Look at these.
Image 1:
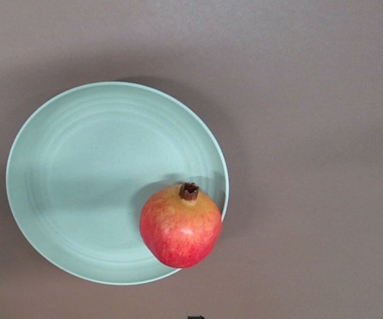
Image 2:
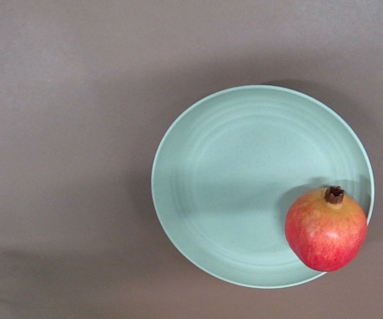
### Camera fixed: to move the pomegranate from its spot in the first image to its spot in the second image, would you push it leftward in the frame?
No

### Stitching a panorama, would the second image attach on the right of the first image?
No

